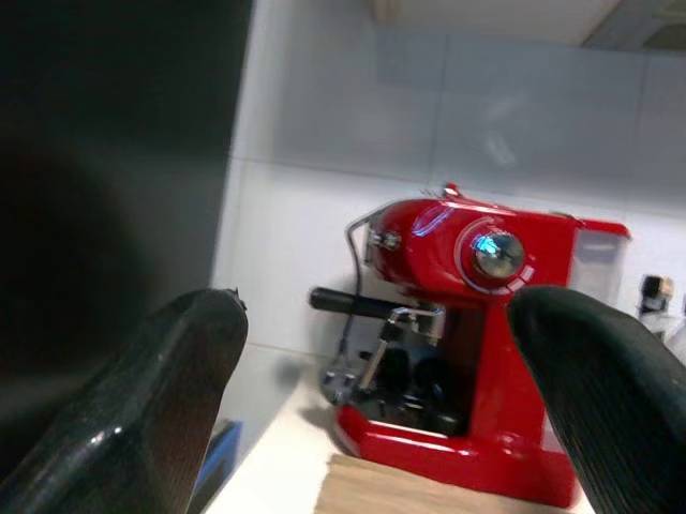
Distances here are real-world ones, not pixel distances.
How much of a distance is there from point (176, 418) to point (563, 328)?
0.07 metres

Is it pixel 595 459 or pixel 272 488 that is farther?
pixel 272 488

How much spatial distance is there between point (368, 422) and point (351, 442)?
0.03 metres

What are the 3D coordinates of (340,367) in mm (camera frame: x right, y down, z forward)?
(-10, 125, 490)

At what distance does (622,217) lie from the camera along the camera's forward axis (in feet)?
2.06

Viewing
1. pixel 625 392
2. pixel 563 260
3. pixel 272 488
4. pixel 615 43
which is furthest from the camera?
pixel 615 43

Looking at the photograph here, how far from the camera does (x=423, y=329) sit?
0.51 metres

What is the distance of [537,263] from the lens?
419mm

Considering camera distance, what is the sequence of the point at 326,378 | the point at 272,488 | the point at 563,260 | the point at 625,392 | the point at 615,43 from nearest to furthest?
the point at 625,392, the point at 272,488, the point at 563,260, the point at 326,378, the point at 615,43

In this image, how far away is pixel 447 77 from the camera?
643mm

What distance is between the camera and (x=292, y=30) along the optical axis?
2.160ft

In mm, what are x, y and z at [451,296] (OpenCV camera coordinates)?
(102, 40, 435)

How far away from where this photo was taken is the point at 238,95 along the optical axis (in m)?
0.63

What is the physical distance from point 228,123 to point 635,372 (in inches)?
24.12

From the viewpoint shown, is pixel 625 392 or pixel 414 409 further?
pixel 414 409

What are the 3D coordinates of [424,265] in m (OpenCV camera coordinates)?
(0.075, 0.009, 0.431)

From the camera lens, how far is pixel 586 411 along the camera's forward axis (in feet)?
0.24

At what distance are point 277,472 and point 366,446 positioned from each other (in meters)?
0.09

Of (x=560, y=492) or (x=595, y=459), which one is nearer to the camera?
(x=595, y=459)

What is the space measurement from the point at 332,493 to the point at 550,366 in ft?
1.12

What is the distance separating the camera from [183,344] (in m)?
0.07

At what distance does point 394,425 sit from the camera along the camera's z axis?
45.2 cm

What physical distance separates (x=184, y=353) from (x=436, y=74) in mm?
660
